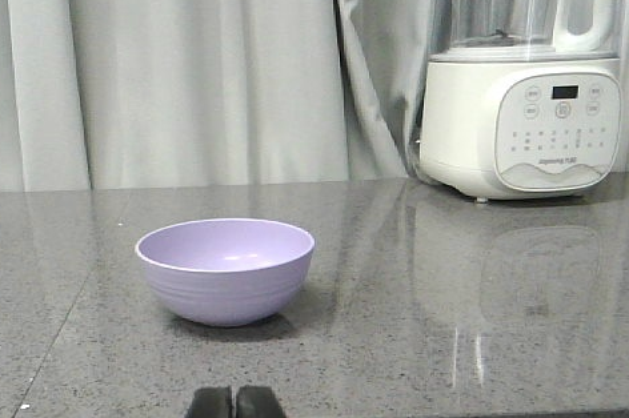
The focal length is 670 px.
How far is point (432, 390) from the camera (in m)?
0.400
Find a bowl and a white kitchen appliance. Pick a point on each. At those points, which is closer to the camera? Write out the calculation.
Bowl: pixel (223, 272), depth: about 43.6 cm
White kitchen appliance: pixel (521, 108), depth: about 74.8 cm
Depths: 43.6 < 74.8
Closer to the camera: bowl
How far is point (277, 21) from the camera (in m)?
0.927
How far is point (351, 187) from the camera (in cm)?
93.9
